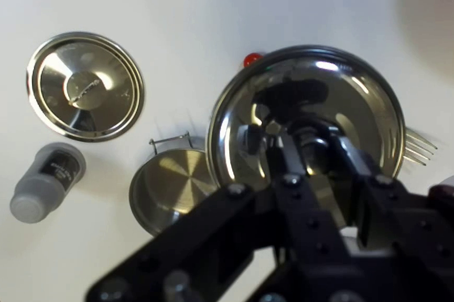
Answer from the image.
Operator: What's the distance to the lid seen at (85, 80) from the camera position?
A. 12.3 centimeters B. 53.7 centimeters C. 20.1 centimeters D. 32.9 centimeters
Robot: D
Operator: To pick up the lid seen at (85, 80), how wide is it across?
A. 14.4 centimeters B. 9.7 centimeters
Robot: B
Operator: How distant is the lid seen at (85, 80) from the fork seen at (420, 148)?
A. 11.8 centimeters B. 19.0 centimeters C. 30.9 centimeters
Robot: C
